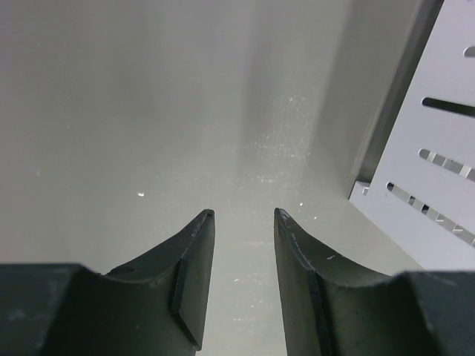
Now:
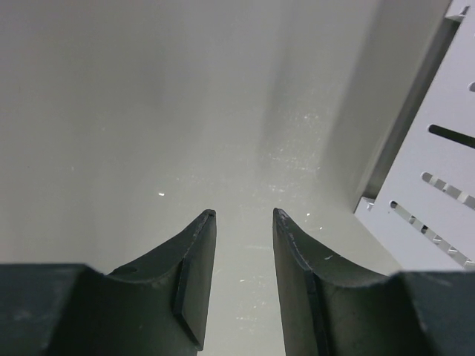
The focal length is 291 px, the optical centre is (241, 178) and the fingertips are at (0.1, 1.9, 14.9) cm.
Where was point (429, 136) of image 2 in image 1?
[424, 109]
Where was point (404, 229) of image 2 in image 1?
[403, 211]
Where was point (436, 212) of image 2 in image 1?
[436, 190]
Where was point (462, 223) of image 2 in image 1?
[467, 199]
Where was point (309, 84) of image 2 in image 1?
[293, 63]
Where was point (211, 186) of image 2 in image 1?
[195, 182]
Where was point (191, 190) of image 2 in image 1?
[173, 187]
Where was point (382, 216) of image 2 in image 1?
[379, 199]
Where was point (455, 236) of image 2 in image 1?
[460, 214]
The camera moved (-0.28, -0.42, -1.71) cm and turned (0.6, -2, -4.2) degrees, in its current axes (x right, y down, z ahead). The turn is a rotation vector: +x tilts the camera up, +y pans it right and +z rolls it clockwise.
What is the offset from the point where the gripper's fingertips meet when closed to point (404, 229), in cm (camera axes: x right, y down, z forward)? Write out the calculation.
Match in image 1: (403, 211)
Lens distortion: small
Without the rotation = (403, 211) rotated by (-0.6, 2, 4.2) degrees = (414, 227)
Parallax in x = 414 − 404 = 10 px
Pixels from centre = 414 − 241 = 173 px
Depth = (focal length × move right − pixels from centre × move ahead) / parallax = (291 × (-0.28) − 173 × (-1.71)) / 10 = (-81.48 − (-295.83)) / 10 = 214.35 / 10 = 21.4 cm
Right of the camera = (x − centre x) × depth / focal length = (404 − 241) × 21.4 / 291 = 12.0 cm
Down from the camera = (y − centre y) × depth / focal length = (229 − 178) × 21.4 / 291 = 3.8 cm
Offset = (right, down, depth) − fingertips = (12.0, 3.8, 21.4) − (0.1, 1.9, 14.9) = (11.9, 1.9, 6.5) cm
Would closing now pinch that exact spot? no
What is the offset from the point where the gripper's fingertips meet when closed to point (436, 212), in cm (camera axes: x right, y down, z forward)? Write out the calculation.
Match in image 1: (436, 190)
Lens distortion: small
Without the rotation = (436, 190) rotated by (-0.6, 2, 4.2) degrees = (450, 208)
Parallax in x = 450 − 436 = 14 px
Pixels from centre = 450 − 241 = 209 px
Depth = (focal length × move right − pixels from centre × move ahead) / parallax = (291 × (-0.28) − 209 × (-1.71)) / 14 = (-81.48 − (-357.39)) / 14 = 275.91 / 14 = 19.7 cm
Right of the camera ≈ 13.4 cm
Down from the camera ≈ 2.3 cm
Offset = (right, down, depth) − fingertips = (13.4, 2.3, 19.7) − (0.1, 1.9, 14.9) = (13.3, 0.4, 4.8) cm
Would closing now pinch that exact spot? no
